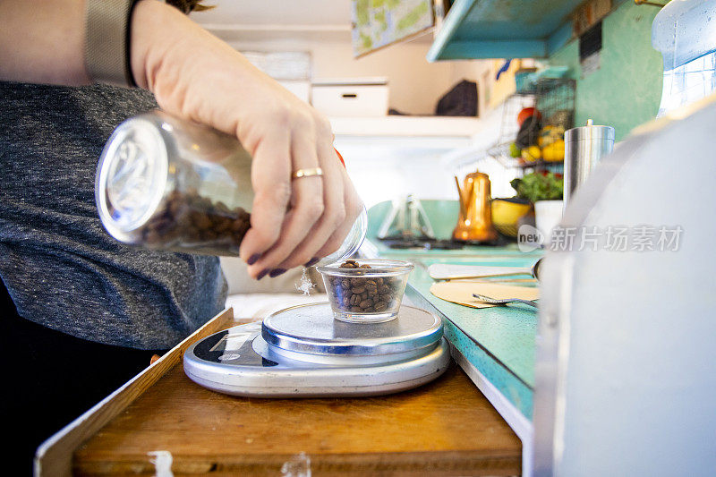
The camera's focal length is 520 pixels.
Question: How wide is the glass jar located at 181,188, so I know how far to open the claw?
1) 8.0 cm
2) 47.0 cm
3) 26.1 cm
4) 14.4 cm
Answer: 1

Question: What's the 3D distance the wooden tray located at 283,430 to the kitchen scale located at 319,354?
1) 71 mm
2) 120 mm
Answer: 1

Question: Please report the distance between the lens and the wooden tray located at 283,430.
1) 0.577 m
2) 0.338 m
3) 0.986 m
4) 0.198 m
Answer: 2

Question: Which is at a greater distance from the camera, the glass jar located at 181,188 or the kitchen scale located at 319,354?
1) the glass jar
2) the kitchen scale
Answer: 2

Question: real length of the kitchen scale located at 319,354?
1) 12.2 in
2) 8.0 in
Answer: 2

